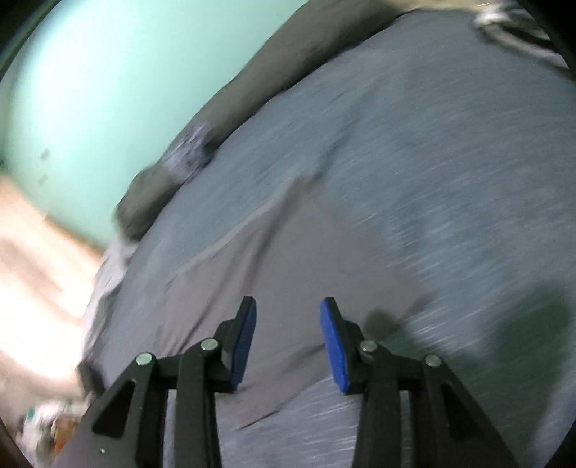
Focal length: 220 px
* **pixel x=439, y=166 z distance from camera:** 163 millimeters
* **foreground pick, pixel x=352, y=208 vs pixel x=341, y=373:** pixel x=341, y=373
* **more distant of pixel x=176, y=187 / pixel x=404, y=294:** pixel x=176, y=187
